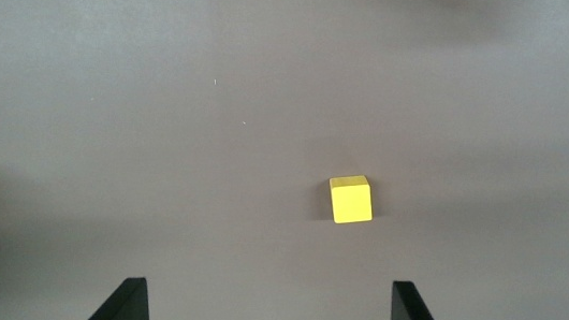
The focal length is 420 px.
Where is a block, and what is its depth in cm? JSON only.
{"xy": [351, 199], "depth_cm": 53.9}
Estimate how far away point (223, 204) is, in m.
0.597
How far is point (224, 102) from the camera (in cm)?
57.1
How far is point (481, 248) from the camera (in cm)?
59.9
